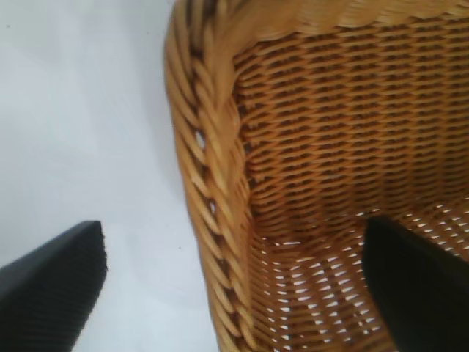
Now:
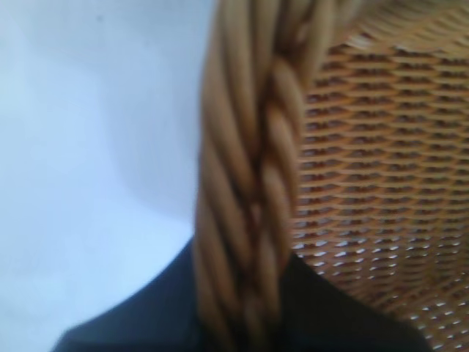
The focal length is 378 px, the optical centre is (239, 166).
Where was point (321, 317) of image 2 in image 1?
on the gripper
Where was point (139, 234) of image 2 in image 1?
[161, 155]
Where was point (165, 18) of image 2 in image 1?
out of view
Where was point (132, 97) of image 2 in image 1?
[149, 27]
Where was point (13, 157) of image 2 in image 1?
[51, 83]
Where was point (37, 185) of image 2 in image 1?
[72, 109]
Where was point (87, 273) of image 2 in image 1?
[118, 191]
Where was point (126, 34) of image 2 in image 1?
out of view
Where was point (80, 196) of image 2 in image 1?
[108, 120]
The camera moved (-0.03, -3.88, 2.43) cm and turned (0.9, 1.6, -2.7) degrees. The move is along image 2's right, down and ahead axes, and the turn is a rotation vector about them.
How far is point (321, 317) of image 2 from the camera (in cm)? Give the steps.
In image 1: it moves with the camera, so can't triangulate
Depth ≈ 6.3 cm
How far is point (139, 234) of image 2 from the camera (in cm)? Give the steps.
In image 1: (161, 155)
Lens distortion: small
With the camera's turn undone = (161, 155) rotated by (-0.9, -1.6, 2.7) degrees = (150, 157)
Parallax in y = 157 - 234 = -77 px
Pixels from centre = 157 - 166 = -9 px
Depth = (focal length × move down - pixels from centre × move ahead) / parallax = (378 × (-3.88) - (-9) × 2.43) / (-77) = (-1466.64 - (-21.87)) / (-77) = -1444.77 / (-77) = 18.8 cm
